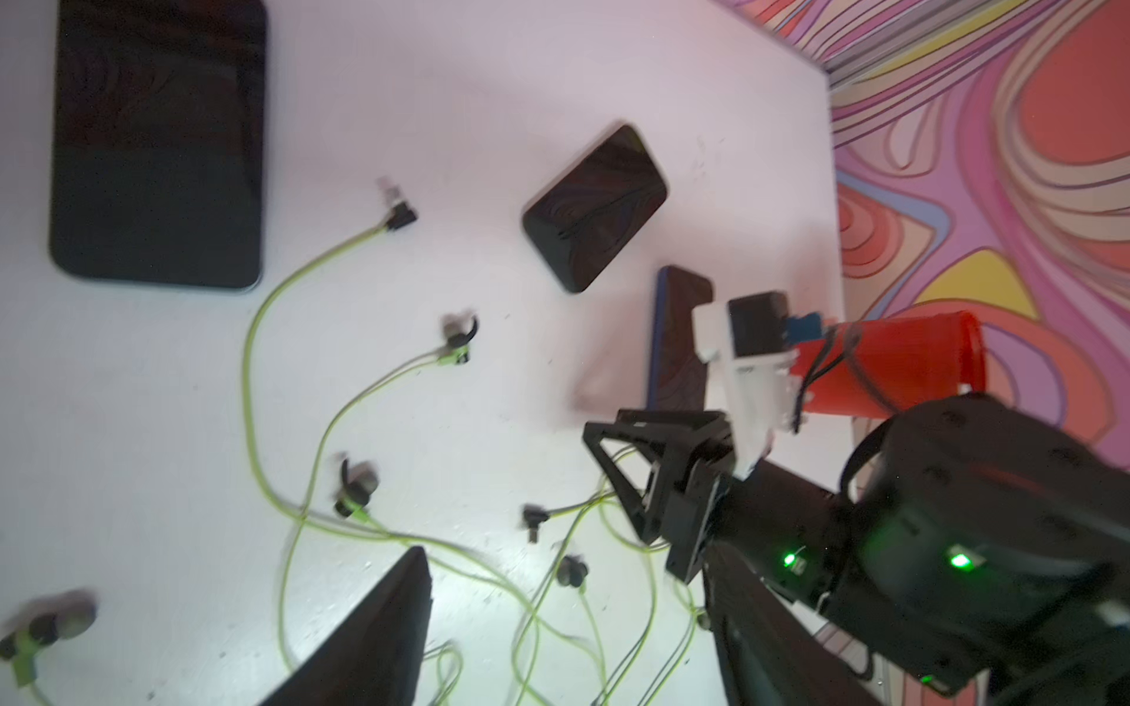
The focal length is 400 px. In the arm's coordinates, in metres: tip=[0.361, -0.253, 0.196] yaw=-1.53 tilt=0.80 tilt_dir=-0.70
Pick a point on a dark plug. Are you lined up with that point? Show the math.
Dark plug: pixel (401, 213)
Spot straight below the gripper: (400, 459)
Offset right in the image ≈ -0.005 m
Offset up in the image ≈ 0.140 m
Image right, in the arm's axes = (cos(yaw), sin(yaw)) = (cos(-1.53), sin(-1.53)) = (0.041, -0.999)
Image up, in the arm's axes = (-sin(yaw), cos(yaw)) = (0.999, 0.041)
Move = offset right × image right + offset up × image up = -0.005 × (0.041, -0.999) + 0.140 × (0.999, 0.041) = (0.140, 0.011) m
New position = tip + move = (0.361, -0.253) + (0.140, 0.011) = (0.501, -0.242) m
Length of the move = √(0.140² + 0.011²) = 0.140 m
Lined up (within 0.02 m)? 0.140 ≥ 0.02, so no
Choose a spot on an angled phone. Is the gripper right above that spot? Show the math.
Angled phone: pixel (592, 207)
Spot straight below the gripper: (400, 459)
Offset right in the image ≈ 0.140 m
Offset up in the image ≈ 0.176 m
Image right, in the arm's axes = (cos(yaw), sin(yaw)) = (cos(-1.53), sin(-1.53)) = (0.041, -0.999)
Image up, in the arm's axes = (-sin(yaw), cos(yaw)) = (0.999, 0.041)
Move = offset right × image right + offset up × image up = 0.140 × (0.041, -0.999) + 0.176 × (0.999, 0.041) = (0.182, -0.133) m
New position = tip + move = (0.361, -0.253) + (0.182, -0.133) = (0.543, -0.386) m
Length of the move = √(0.182² + (-0.133)²) = 0.225 m
Lined up (within 0.02 m)? 0.225 ≥ 0.02, so no
